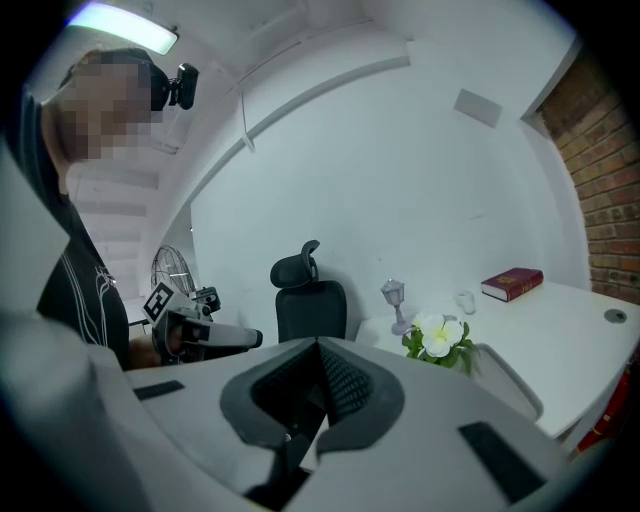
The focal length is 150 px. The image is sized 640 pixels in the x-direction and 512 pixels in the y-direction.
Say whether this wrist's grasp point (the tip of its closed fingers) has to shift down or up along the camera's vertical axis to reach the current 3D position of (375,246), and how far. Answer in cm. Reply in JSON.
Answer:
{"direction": "up", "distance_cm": 10.6}

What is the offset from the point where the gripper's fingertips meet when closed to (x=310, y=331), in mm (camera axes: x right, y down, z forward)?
(-26, 210, 405)

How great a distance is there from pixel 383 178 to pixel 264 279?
85.4cm

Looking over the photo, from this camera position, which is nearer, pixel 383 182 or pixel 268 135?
pixel 383 182

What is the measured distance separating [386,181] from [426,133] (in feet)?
1.096

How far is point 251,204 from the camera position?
924 mm

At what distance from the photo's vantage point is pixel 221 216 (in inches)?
42.11

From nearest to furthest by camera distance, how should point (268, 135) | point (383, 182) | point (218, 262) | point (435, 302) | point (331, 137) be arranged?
point (435, 302)
point (383, 182)
point (331, 137)
point (268, 135)
point (218, 262)

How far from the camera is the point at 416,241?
566 mm

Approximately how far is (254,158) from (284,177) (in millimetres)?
361

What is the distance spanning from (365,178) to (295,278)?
55.2cm

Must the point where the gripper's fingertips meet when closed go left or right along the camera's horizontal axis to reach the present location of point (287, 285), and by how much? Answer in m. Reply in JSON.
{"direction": "left", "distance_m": 0.136}

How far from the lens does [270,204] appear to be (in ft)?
2.817

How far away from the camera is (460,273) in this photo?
0.486m

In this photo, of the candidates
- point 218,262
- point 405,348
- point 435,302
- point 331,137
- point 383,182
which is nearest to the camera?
point 405,348

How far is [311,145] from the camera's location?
2.409ft

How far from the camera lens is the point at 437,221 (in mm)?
524

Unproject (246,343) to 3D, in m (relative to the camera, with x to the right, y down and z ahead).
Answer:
(-0.095, 0.111, 0.170)

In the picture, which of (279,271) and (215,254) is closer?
(279,271)

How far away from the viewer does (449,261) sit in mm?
507

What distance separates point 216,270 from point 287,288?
0.834 meters

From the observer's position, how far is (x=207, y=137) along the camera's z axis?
112.3cm

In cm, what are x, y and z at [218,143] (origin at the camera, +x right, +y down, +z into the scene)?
(-92.4, -105.1, 102.4)

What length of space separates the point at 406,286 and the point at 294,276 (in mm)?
476

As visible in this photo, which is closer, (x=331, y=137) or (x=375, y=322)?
(x=375, y=322)

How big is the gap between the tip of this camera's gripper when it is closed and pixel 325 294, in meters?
0.371

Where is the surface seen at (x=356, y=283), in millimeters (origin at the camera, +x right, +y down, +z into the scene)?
(169, 115, 680)
